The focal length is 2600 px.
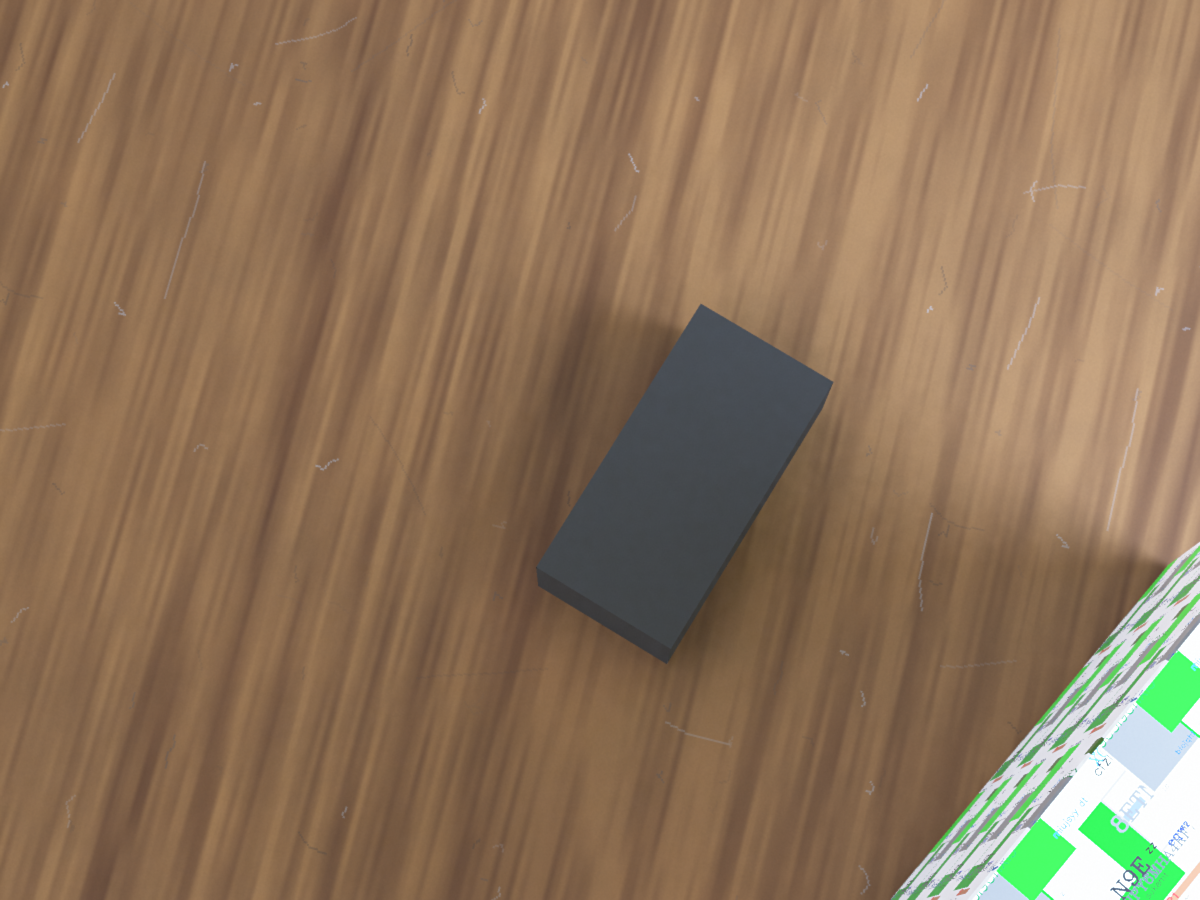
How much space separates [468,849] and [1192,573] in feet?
0.805

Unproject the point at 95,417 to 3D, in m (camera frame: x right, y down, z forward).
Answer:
(-0.166, -0.011, 0.857)

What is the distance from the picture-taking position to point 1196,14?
2.913 feet

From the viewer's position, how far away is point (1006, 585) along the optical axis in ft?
2.780

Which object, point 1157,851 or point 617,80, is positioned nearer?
point 1157,851

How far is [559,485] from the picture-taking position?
2.799 feet

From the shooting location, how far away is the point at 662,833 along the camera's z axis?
2.725ft

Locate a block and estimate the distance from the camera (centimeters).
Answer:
(683, 483), 81.4 centimeters

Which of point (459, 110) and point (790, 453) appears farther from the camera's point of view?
point (459, 110)

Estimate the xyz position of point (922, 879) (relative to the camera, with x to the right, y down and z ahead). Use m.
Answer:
(0.096, 0.128, 0.776)

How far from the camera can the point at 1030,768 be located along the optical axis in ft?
2.410

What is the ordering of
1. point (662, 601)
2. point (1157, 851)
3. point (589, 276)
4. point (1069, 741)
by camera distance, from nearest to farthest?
point (1157, 851) < point (1069, 741) < point (662, 601) < point (589, 276)

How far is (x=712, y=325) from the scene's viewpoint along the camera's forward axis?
825 millimetres

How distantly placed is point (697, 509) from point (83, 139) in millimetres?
247

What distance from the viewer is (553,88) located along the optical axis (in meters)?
0.881

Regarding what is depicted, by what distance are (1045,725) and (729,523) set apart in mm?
115

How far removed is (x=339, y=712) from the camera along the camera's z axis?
838 mm

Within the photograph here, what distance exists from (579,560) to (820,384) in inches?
3.72
